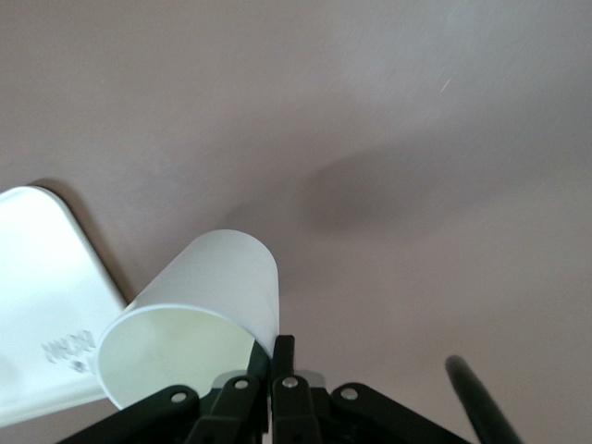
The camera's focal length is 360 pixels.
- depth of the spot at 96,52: 27.0 cm
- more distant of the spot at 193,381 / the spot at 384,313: The spot at 384,313
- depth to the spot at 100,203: 31.0 cm
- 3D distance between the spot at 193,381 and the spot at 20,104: 27.3 cm
